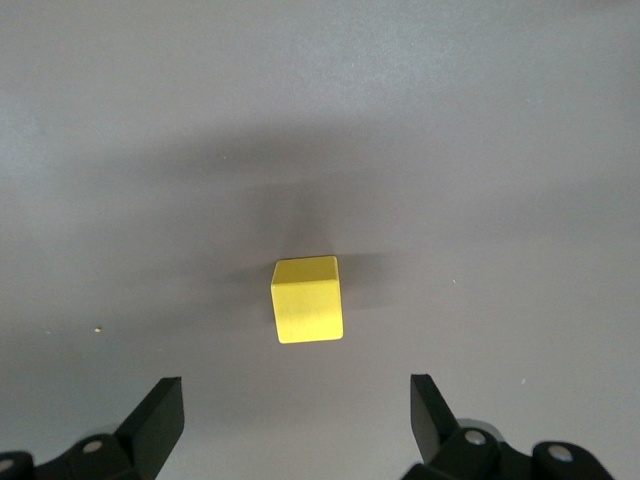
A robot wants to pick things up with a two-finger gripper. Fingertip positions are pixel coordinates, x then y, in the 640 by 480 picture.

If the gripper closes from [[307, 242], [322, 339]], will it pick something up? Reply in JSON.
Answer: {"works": true}

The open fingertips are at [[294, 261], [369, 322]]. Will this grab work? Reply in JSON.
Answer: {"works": false, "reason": "slips"}

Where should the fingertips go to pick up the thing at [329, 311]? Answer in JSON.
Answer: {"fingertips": [[265, 296], [354, 290]]}

